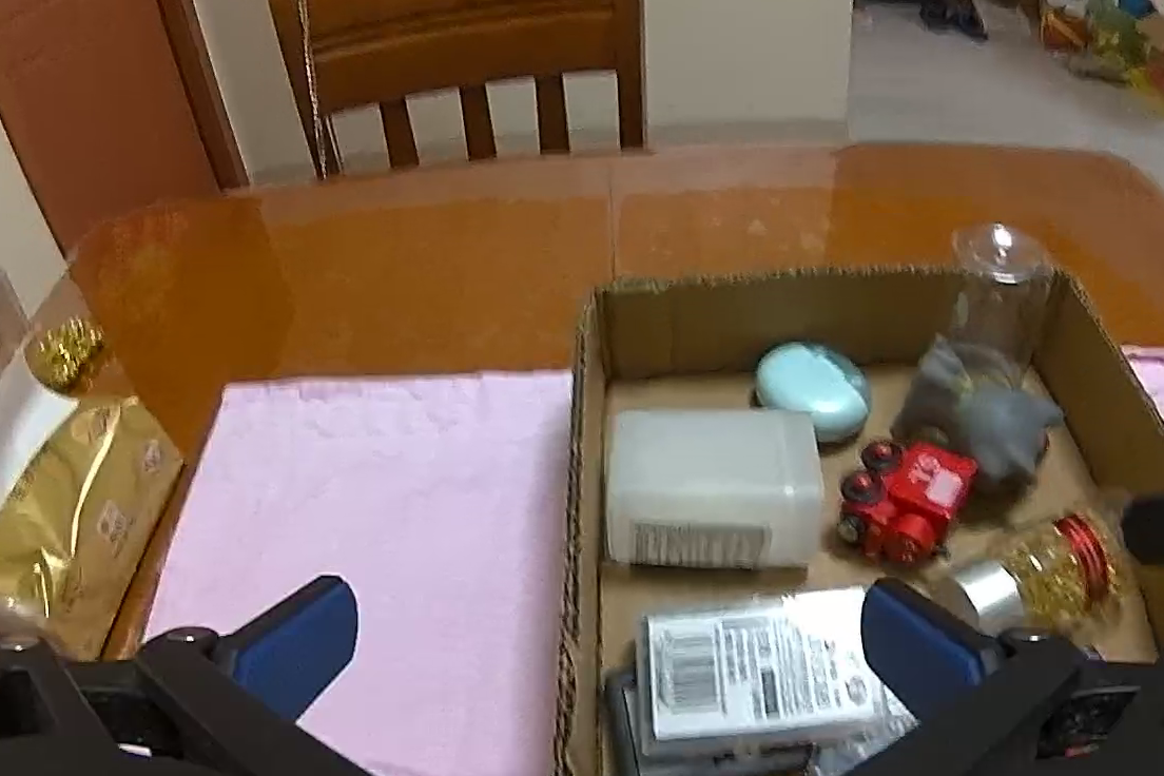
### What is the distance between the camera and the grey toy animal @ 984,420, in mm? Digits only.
312

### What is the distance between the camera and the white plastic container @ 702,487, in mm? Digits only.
292

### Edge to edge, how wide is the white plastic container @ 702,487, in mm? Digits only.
81

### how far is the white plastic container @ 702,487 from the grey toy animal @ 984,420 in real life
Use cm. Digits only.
13.1

